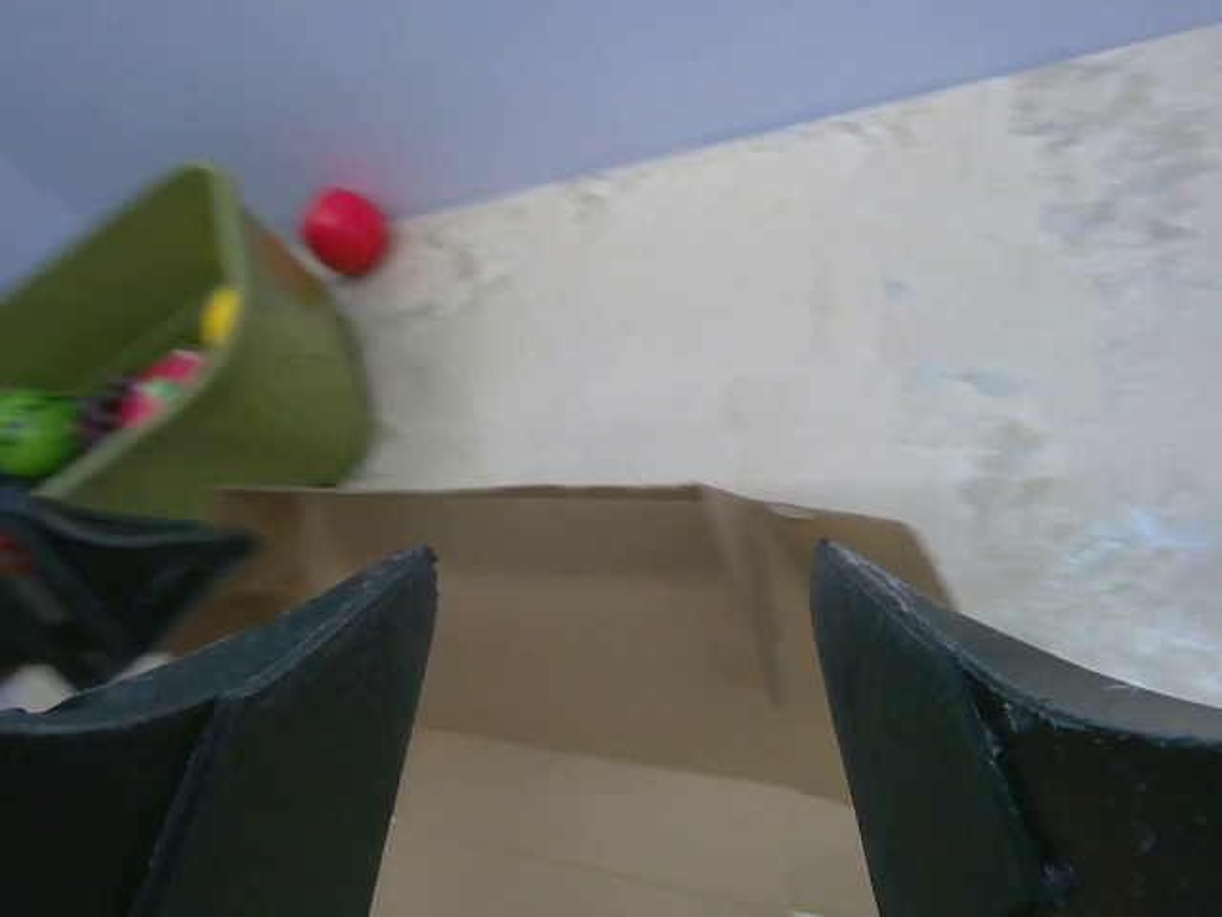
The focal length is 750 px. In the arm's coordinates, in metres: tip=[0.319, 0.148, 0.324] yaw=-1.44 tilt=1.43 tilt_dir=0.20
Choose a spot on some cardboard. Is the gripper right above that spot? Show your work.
Cardboard: pixel (625, 753)
Going straight down, the gripper lands at: (880, 774)
Error right in the picture: about -0.135 m
Error up in the picture: about 0.017 m
Picture right, in the arm's axes = (cos(yaw), sin(yaw)) = (cos(-1.44), sin(-1.44)) = (0.130, -0.991)
Picture up, in the arm's axes = (-sin(yaw), cos(yaw)) = (0.991, 0.130)
Move = error right * picture right + error up * picture up = -0.135 * (0.130, -0.991) + 0.017 * (0.991, 0.130) = (-0.001, 0.136) m
New position = tip + move = (0.319, 0.148) + (-0.001, 0.136) = (0.318, 0.284) m
Length of the move = sqrt((-0.001)^2 + 0.136^2) = 0.136 m
Lined up (within 0.02 m)? 0.136 >= 0.02, so no
